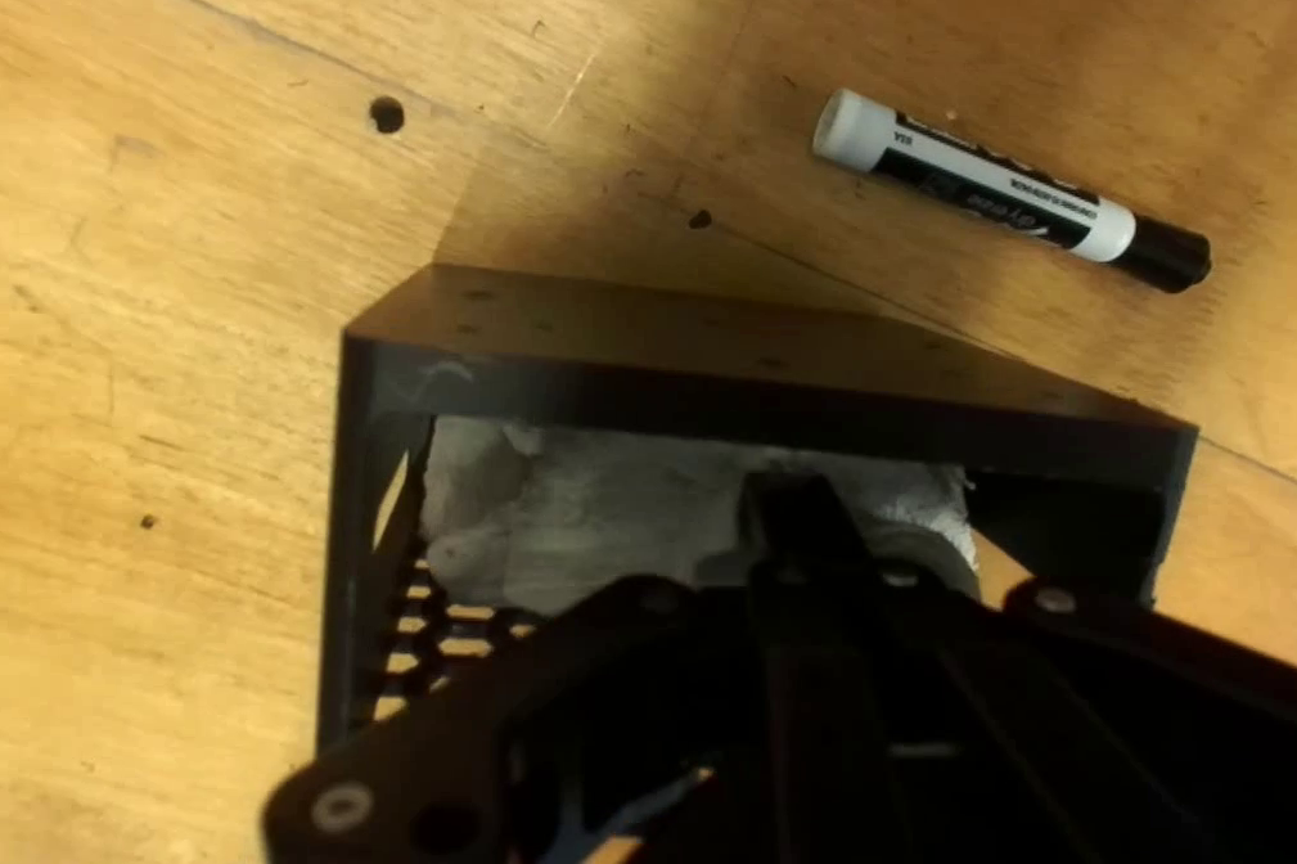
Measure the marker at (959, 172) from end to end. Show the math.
Real span ≈ 12.0 cm
Endpoints: (820, 118), (1208, 269)
Span in pixels = sqrt((1208 - 820)^2 + (269 - 118)^2) = 416 px
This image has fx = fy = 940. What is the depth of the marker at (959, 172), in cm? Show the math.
Distance from the camera = focal length * real span / span in pixels = 940 * 12.0 / 416 = 27.1 cm
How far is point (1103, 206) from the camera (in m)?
0.260
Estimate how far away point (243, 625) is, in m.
0.281
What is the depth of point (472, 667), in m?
0.106
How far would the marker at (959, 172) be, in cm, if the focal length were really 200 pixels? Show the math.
Distance from the camera = focal length * real span / span in pixels = 200 * 12.0 / 416 = 5.8 cm
